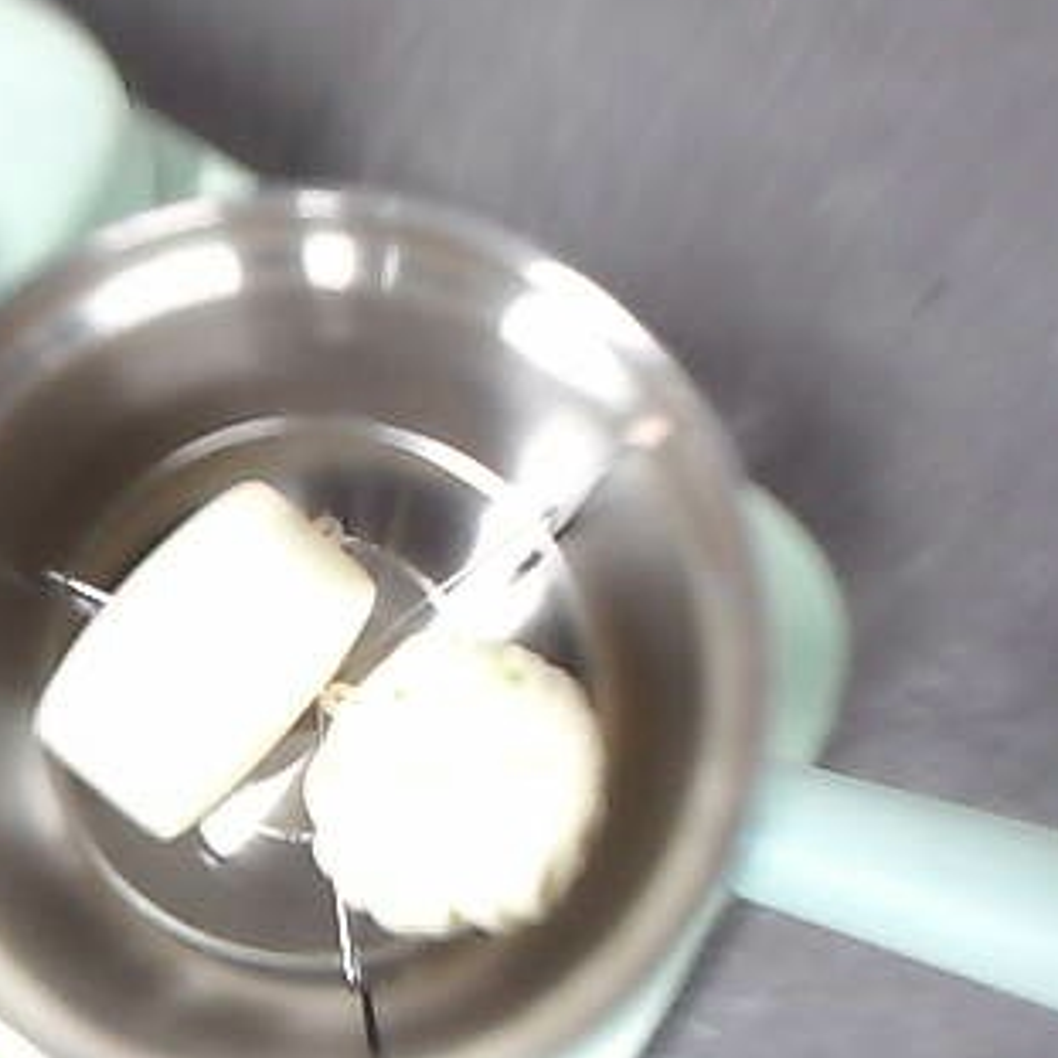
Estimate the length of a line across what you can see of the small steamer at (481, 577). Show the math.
Actual span ≈ 13.6 cm
Edges: (433, 205), (543, 1055)
Span in pixels = √((543 - 433)² + (1055 - 205)²) = 857 px
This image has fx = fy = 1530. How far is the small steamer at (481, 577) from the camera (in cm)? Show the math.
Depth = focal length × actual span / span in pixels = 1530 × 13.6 / 857 = 24.3 cm
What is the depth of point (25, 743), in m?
0.27
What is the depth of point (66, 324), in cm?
23.7
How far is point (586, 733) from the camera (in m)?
0.27
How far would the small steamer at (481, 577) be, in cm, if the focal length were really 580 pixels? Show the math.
Depth = focal length × actual span / span in pixels = 580 × 13.6 / 857 = 9.2 cm
